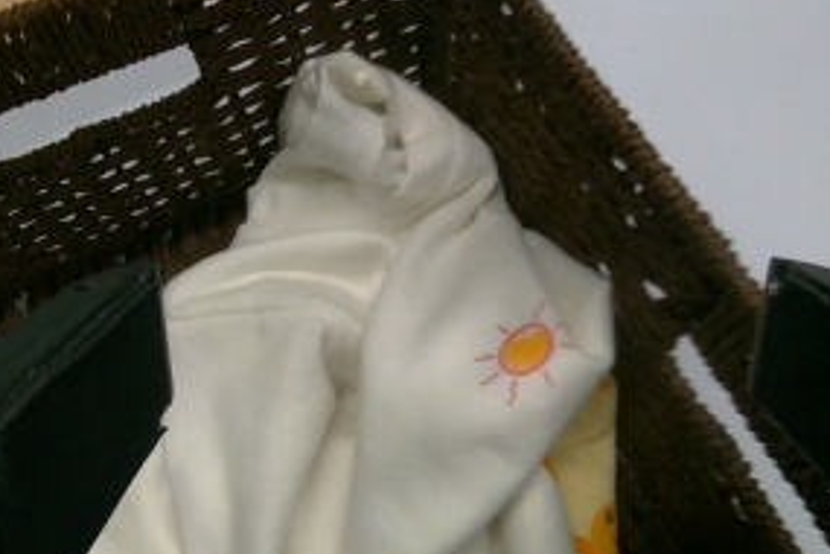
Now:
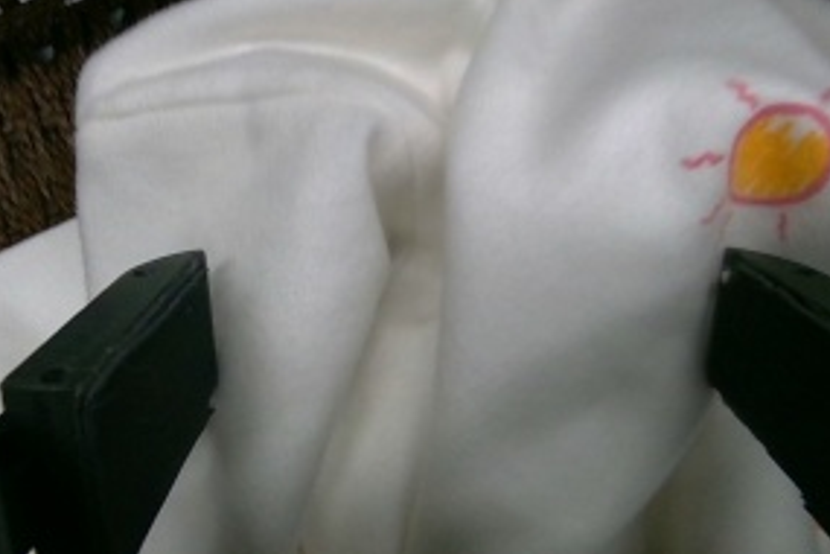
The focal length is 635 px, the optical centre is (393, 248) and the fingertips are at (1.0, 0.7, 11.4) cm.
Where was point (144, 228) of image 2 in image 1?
[196, 382]
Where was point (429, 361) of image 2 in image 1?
[352, 460]
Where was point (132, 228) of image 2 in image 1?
[189, 382]
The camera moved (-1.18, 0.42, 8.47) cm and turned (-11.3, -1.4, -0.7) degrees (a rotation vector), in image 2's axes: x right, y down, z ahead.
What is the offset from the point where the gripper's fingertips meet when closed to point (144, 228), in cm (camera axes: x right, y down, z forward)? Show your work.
Same point in image 1: (196, 382)
Lens distortion: small
With the camera's turn undone = (196, 382) rotated by (11.3, 1.4, 0.7) degrees = (216, 252)
Disparity in x = 216 - 144 = 72 px
Pixels from centre = 216 - 393 = -177 px
Depth = (focal length * move right - pixels from centre * move ahead) / disparity = (635 * (-1.18) - (-177) * 8.47) / 72 = (-749.3 - (-1499.19)) / 72 = 749.89 / 72 = 10.4 cm
Right of the camera = (x - centre x) * depth / focal length = (144 - 393) * 10.4 / 635 = -4.1 cm
Down from the camera = (y - centre y) * depth / focal length = (228 - 248) * 10.4 / 635 = -0.3 cm
From the fingertips = (right, down, depth) - fingertips = (-4.1, -0.3, 10.4) - (1.0, 0.7, 11.4) = (-5.1, -1.0, -1.0) cm
Would the fingertips close on that exact spot? no
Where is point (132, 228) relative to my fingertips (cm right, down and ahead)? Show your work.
Same point in image 1: (189, 382)
Lens distortion: small
With the camera's turn undone = (189, 382) rotated by (11.3, 1.4, 0.7) degrees = (209, 252)
Disparity in x = 209 - 132 = 77 px
Pixels from centre = 209 - 393 = -184 px
Depth = (focal length * move right - pixels from centre * move ahead) / disparity = (635 * (-1.18) - (-184) * 8.47) / 77 = (-749.3 - (-1558.48)) / 77 = 809.18 / 77 = 10.5 cm
Right of the camera = (x - centre x) * depth / focal length = (132 - 393) * 10.5 / 635 = -4.3 cm
Down from the camera = (y - centre y) * depth / focal length = (228 - 248) * 10.5 / 635 = -0.3 cm
From the fingertips = (right, down, depth) - fingertips = (-4.3, -0.3, 10.5) - (1.0, 0.7, 11.4) = (-5.3, -1.0, -0.9) cm
Would the fingertips close on that exact spot? no
